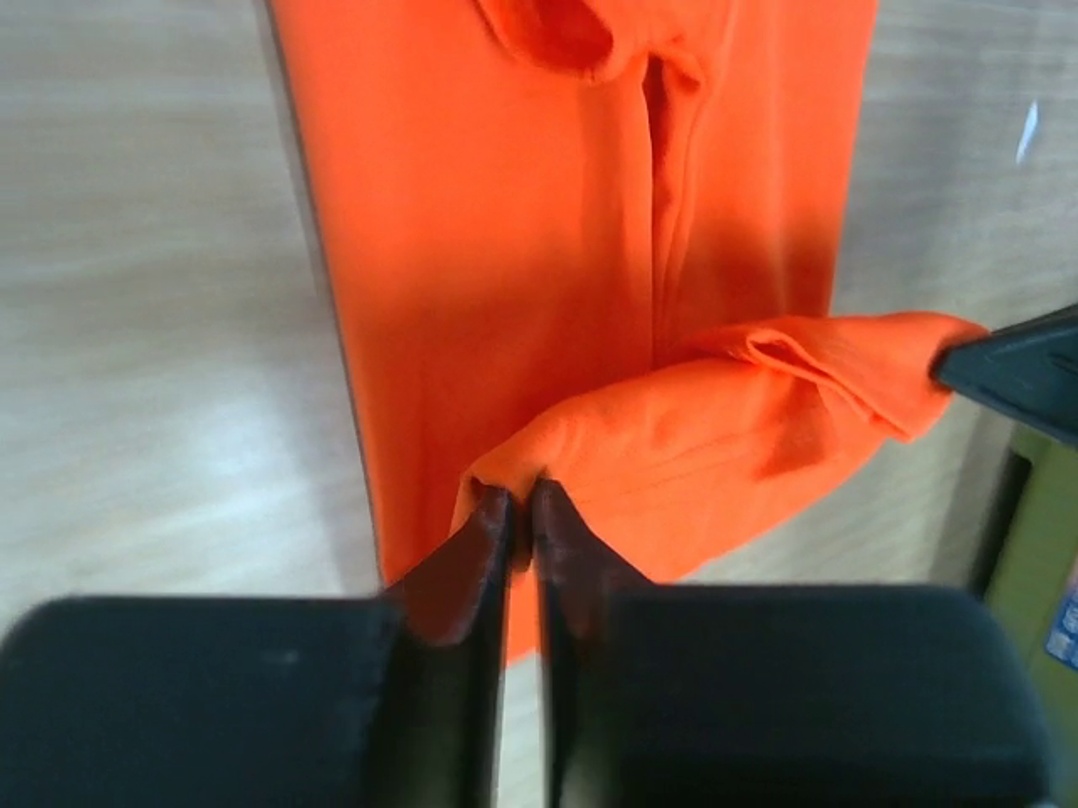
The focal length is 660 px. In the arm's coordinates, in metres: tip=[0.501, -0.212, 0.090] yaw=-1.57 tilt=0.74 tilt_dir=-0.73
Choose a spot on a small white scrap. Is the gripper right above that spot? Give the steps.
Small white scrap: pixel (1035, 113)
Going straight down, the gripper lands at: (521, 485)
Gap right in the image: about 0.349 m
Gap up in the image: about 0.097 m
Image right, in the arm's axes = (cos(yaw), sin(yaw)) = (cos(-1.57), sin(-1.57)) = (0.001, -1.000)
Image up, in the arm's axes = (-sin(yaw), cos(yaw)) = (1.000, 0.001)
Move = gap right * image right + gap up * image up = 0.349 * (0.001, -1.000) + 0.097 * (1.000, 0.001) = (0.097, -0.349) m
Goal = tip + move = (0.501, -0.212) + (0.097, -0.349) = (0.598, -0.561) m
Distance to move = sqrt(0.097^2 + (-0.349)^2) = 0.362 m
Lined up (within 0.02 m)? 0.362 >= 0.02, so no
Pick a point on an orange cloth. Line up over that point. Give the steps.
Orange cloth: pixel (570, 189)
Going straight down, the gripper lands at: (521, 485)
Gap right in the image: about 0.050 m
Gap up in the image: about 0.062 m
Image right, in the arm's axes = (cos(yaw), sin(yaw)) = (cos(-1.57), sin(-1.57)) = (0.001, -1.000)
Image up, in the arm's axes = (-sin(yaw), cos(yaw)) = (1.000, 0.001)
Move = gap right * image right + gap up * image up = 0.050 * (0.001, -1.000) + 0.062 * (1.000, 0.001) = (0.062, -0.050) m
Goal = tip + move = (0.501, -0.212) + (0.062, -0.050) = (0.563, -0.262) m
Distance to move = sqrt(0.062^2 + (-0.050)^2) = 0.080 m
Lined up before moving (within 0.02 m)? 0.080 >= 0.02, so no
